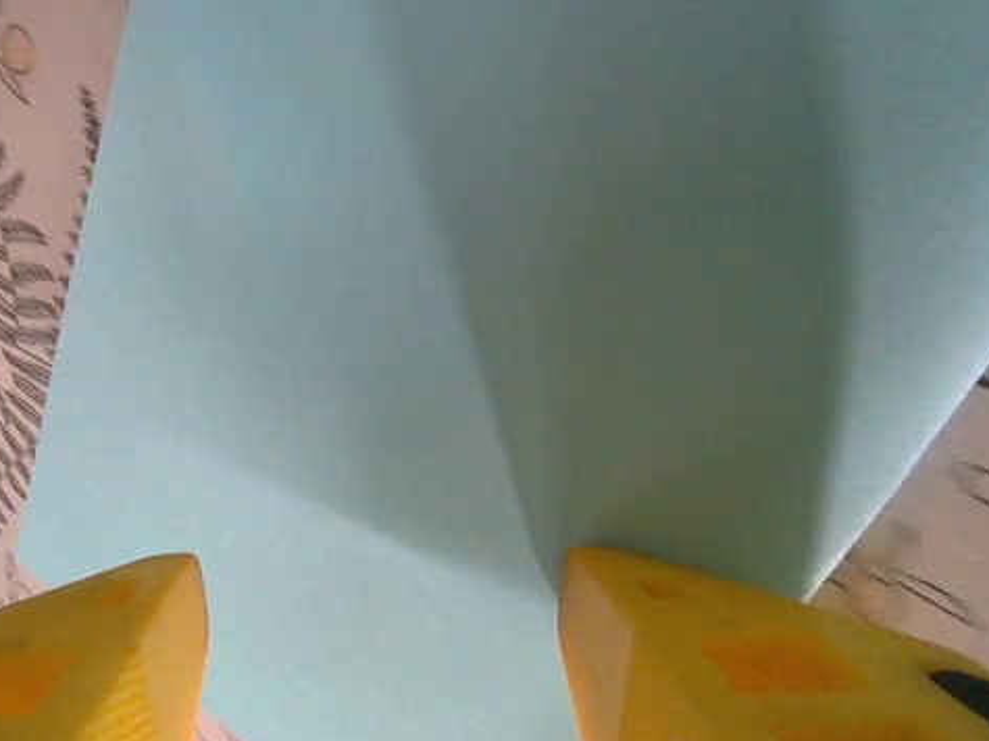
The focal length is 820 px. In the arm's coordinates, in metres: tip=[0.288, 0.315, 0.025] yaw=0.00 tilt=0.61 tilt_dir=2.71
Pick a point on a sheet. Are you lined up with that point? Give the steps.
Sheet: pixel (534, 157)
Where the gripper would land if it went straight down: (426, 551)
Gap right in the image ≈ 0.013 m
Gap up in the image ≈ 0.049 m
Image right, in the arm's axes = (cos(yaw), sin(yaw)) = (cos(0.00), sin(0.00)) = (1.000, 0.000)
Image up, in the arm's axes = (-sin(yaw), cos(yaw)) = (0.000, 1.000)
Move = gap right × image right + gap up × image up = 0.013 × (1.000, 0.000) + 0.049 × (0.000, 1.000) = (0.013, 0.049) m
Goal = tip + move = (0.288, 0.315) + (0.013, 0.049) = (0.301, 0.364) m
Length of the move = √(0.013² + 0.049²) = 0.051 m
Lined up (within 0.02 m)? 0.051 ≥ 0.02, so no
